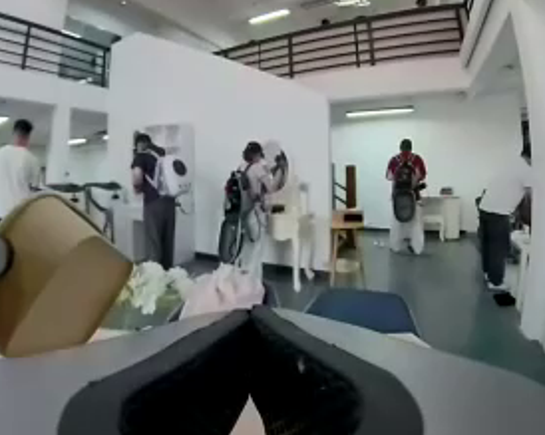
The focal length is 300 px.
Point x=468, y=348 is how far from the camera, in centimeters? Roughly 187 cm.
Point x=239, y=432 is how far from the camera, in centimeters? Roughly 49 cm.
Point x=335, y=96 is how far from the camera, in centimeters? Roughly 452 cm.
